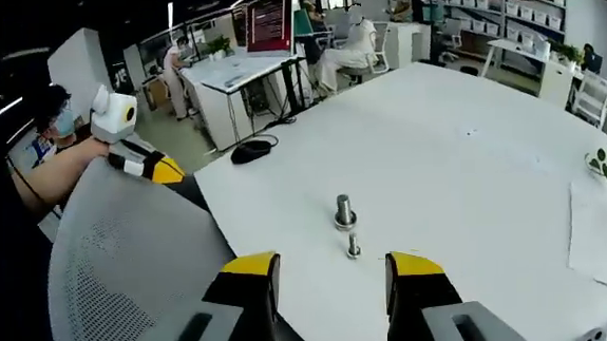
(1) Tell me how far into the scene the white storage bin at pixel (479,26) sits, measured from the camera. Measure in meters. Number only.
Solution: 3.447
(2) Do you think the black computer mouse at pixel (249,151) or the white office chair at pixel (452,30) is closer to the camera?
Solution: black computer mouse
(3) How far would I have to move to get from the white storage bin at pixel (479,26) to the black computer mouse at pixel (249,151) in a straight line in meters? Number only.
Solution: 5.607
